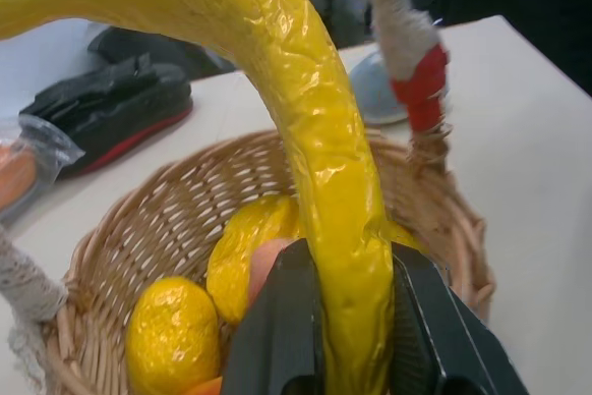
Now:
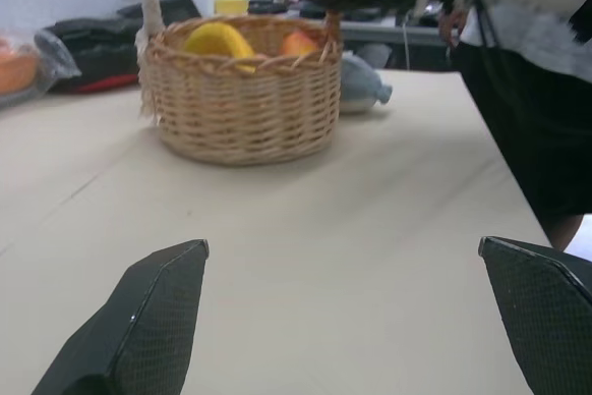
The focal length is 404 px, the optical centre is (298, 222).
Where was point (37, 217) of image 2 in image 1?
hidden
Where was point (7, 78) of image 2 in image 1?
[11, 187]
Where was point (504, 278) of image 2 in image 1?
on the gripper
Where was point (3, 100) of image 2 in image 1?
[14, 211]
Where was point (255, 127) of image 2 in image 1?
hidden
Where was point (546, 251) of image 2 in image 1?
on the gripper
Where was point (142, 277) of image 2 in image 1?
on the gripper
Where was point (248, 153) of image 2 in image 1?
hidden
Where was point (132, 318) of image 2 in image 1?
on the gripper
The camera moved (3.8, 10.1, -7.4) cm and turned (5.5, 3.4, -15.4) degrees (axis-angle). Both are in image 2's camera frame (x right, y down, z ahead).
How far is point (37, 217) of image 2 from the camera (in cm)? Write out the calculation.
Same point in image 1: hidden, so can't triangulate
Depth by eye ~ 31.6 cm
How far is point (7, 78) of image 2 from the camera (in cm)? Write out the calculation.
Same point in image 1: (11, 187)
Lens distortion: small
With the camera's turn undone = (11, 187) rotated by (-5.5, -3.4, 15.4) degrees = (-7, 144)
Shift in y = 144 - 78 = 66 px
Pixels from centre = 144 - 222 = -78 px
Depth = (focal length * move down - pixels from centre * move ahead) / shift = (404 * 10.1 - (-78) * (-7.4)) / 66 = (4080.4 - 577.2) / 66 = 3503.2 / 66 = 53.1 cm
